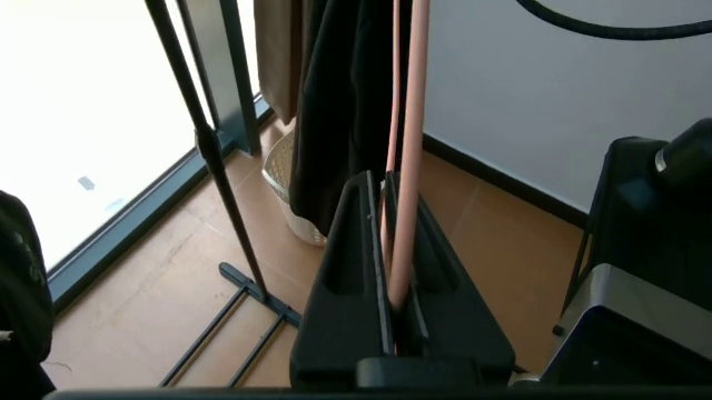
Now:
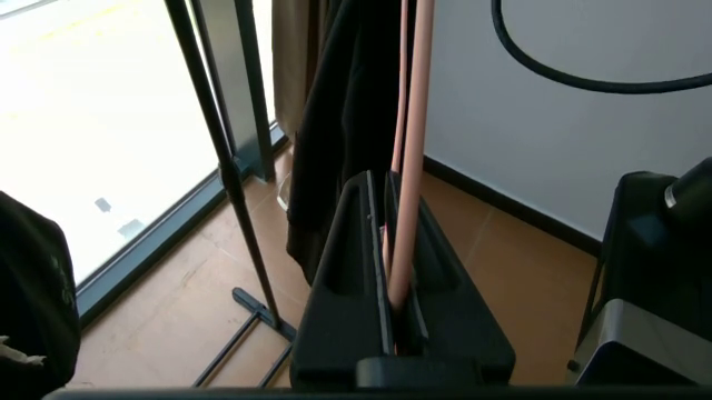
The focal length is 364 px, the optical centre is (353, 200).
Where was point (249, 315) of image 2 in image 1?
[237, 289]
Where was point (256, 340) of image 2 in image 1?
[244, 314]
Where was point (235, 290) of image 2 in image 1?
[221, 265]
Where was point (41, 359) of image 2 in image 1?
[8, 334]
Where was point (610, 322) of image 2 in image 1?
[596, 287]
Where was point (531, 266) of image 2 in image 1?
[518, 238]
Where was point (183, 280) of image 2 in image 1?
[168, 256]
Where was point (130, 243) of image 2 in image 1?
[112, 219]
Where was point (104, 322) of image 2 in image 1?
[88, 299]
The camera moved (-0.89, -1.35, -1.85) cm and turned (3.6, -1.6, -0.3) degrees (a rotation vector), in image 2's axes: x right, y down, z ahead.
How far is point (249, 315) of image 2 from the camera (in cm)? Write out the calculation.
Same point in image 1: (237, 289)
Lens distortion: small
With the camera's turn undone = (237, 289) rotated by (-3.6, 1.6, 0.3) degrees = (246, 312)
Disparity in x = 246 - 249 = -3 px, too small to triangulate
Estimated depth ≈ 126.4 cm
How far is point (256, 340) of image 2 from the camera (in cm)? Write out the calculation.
Same point in image 1: (244, 314)
Lens distortion: small
With the camera's turn undone = (244, 314) rotated by (-3.6, 1.6, 0.3) degrees = (252, 338)
Disparity in x = 252 - 256 = -4 px, too small to triangulate
Estimated depth ≈ 121.3 cm
